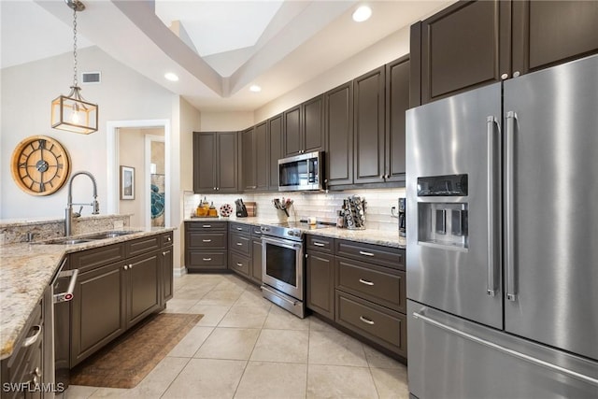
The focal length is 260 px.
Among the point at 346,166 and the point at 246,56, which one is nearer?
the point at 346,166

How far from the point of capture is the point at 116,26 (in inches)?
101

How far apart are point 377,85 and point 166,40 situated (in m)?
2.55

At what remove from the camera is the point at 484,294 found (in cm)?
130

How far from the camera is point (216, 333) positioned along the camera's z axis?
246 cm

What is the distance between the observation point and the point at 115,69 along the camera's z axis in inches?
174

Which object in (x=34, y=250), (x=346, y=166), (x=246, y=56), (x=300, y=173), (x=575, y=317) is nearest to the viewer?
(x=575, y=317)

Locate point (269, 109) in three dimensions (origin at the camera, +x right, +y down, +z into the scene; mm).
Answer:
(-523, -1595, 4543)

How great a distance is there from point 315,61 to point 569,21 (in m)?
2.40

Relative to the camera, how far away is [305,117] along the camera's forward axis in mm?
3303

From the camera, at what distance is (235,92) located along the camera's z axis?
411cm

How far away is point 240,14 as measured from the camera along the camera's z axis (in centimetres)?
366

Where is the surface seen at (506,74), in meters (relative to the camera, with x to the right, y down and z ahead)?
(1.05, -0.63, 1.29)

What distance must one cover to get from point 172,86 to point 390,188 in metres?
3.58

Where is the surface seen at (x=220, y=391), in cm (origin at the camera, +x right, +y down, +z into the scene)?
(-53, 128, 171)

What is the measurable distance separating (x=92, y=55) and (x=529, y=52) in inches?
239

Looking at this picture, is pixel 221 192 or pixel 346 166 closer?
pixel 346 166

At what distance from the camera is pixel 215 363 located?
199 centimetres

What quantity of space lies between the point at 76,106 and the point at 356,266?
10.5 ft

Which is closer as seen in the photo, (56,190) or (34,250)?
(34,250)

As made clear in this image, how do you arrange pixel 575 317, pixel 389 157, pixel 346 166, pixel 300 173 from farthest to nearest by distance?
pixel 300 173, pixel 346 166, pixel 389 157, pixel 575 317

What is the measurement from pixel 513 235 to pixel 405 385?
50.8 inches

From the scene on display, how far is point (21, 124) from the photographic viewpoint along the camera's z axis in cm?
462
